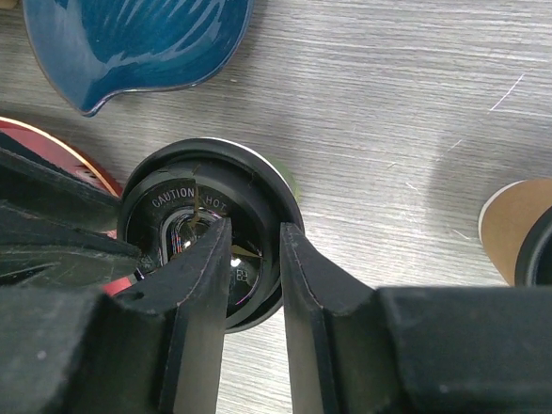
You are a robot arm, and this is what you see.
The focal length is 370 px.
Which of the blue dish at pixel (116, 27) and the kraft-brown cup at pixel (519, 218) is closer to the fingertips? kraft-brown cup
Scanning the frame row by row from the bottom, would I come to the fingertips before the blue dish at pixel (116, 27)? yes
